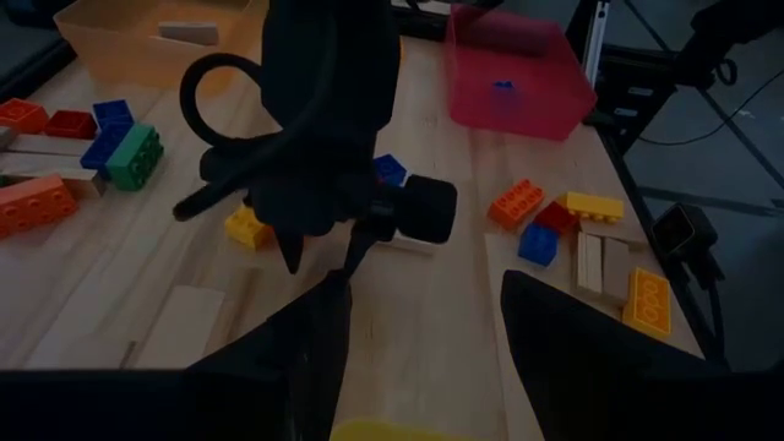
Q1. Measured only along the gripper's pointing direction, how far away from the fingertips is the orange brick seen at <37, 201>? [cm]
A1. 22.0

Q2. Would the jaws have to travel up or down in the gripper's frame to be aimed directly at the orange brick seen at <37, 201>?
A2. down

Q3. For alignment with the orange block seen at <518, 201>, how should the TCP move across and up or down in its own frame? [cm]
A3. right by 12.2; down by 6.7

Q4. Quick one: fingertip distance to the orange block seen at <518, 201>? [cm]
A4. 34.3

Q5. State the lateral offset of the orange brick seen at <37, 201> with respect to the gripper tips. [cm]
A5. left by 31.2

